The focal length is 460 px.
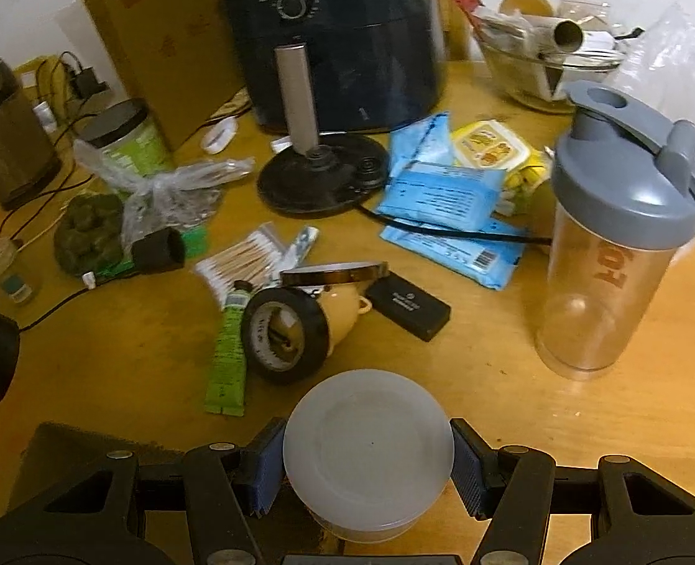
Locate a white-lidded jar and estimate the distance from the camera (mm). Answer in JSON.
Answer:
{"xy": [368, 444], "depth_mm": 117}

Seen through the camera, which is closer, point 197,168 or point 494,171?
point 494,171

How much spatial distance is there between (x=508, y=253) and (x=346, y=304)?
153 millimetres

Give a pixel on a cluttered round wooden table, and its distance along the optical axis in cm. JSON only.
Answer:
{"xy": [654, 413], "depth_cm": 29.2}

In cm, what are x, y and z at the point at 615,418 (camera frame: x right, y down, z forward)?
(20.1, 9.9, 29.7)

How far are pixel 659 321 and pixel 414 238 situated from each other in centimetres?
24.1

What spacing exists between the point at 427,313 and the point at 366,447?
26.4 centimetres

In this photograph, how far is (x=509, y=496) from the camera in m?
0.07

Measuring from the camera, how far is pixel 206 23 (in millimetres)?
593

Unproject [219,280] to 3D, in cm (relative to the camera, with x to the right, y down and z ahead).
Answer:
(-12.1, -0.3, 42.8)

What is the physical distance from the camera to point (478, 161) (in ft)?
1.51

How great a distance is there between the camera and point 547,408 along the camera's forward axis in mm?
316

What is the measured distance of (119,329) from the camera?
44.6 cm

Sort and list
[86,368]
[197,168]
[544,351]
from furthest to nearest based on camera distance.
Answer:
[197,168], [86,368], [544,351]

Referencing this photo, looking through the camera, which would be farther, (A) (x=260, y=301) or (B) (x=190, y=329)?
(B) (x=190, y=329)

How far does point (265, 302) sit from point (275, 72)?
13.29 inches

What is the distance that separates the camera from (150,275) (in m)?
0.49

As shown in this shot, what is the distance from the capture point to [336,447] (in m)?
0.12

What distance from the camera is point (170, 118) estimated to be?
63.1 cm
